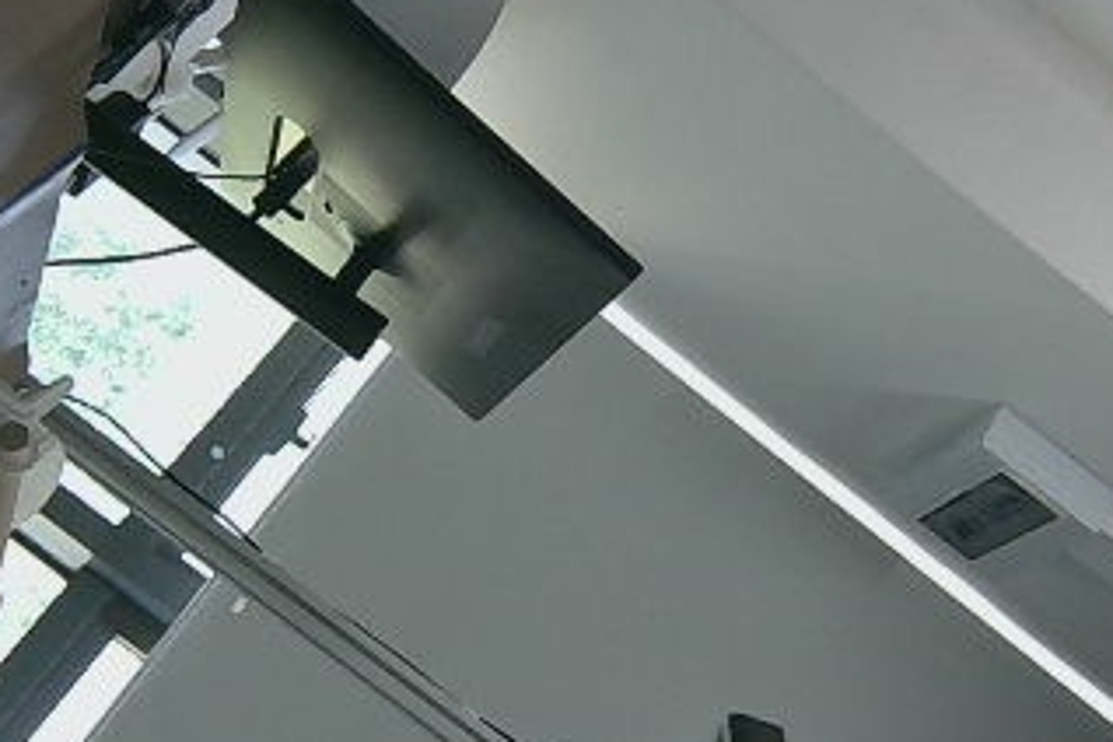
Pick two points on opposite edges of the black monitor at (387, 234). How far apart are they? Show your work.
Real size ≈ 31.3 cm
Edges: (224, 85), (534, 369)
Size in the image = √((534 − 224)² + (369 − 85)²) = 420 px
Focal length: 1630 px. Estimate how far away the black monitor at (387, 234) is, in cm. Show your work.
Distance = focal length × real size ÷ size in the image = 1630 × 31.3 ÷ 420 = 121.5 cm
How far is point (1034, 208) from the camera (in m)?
2.393
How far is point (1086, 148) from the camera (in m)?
2.455
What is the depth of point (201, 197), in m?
1.227
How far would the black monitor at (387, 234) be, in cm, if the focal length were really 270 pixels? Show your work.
Distance = focal length × real size ÷ size in the image = 270 × 31.3 ÷ 420 = 20.1 cm
